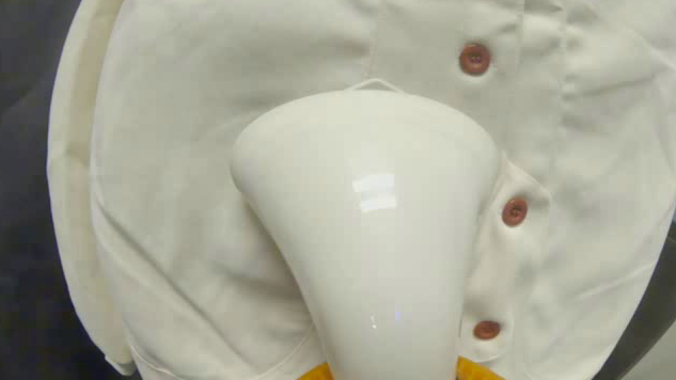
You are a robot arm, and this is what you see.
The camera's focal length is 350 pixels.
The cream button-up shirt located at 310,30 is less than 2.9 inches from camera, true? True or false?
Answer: False
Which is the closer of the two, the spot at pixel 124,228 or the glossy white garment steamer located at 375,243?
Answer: glossy white garment steamer located at 375,243
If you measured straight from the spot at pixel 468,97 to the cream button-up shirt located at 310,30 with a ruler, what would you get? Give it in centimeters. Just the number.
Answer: 7.6
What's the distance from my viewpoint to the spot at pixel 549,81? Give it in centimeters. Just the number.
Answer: 13.9
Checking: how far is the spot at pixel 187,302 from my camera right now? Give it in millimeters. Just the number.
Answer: 166
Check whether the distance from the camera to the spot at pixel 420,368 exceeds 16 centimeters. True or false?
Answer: False
